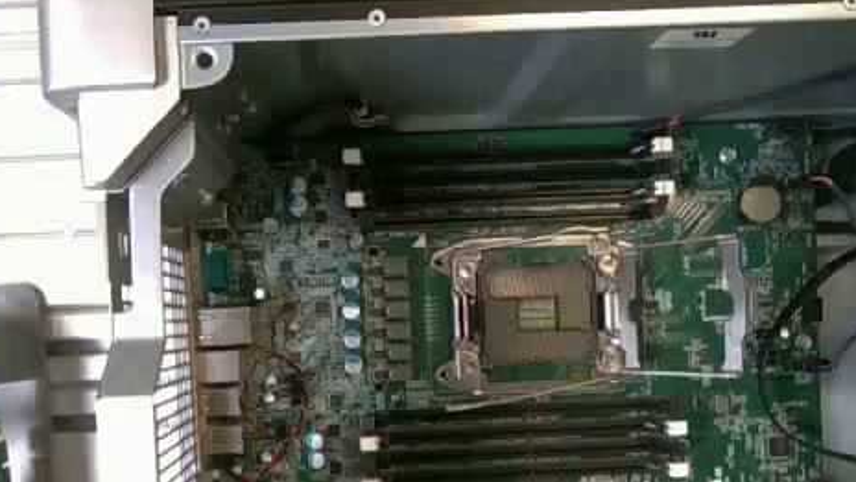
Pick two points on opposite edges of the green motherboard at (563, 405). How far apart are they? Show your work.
Actual span ≈ 25.5 cm
Edges: (247, 413), (757, 401)
Span in pixels = √((757 - 247)² + (413 - 401)²) = 510 px
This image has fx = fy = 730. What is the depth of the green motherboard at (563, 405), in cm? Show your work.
Distance from the camera = focal length × actual span / span in pixels = 730 × 25.5 / 510 = 36.5 cm
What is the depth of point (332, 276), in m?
0.360
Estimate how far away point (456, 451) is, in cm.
35.9
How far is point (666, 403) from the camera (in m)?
0.358
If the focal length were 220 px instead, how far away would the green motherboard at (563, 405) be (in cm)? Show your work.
Distance from the camera = focal length × actual span / span in pixels = 220 × 25.5 / 510 = 11.0 cm
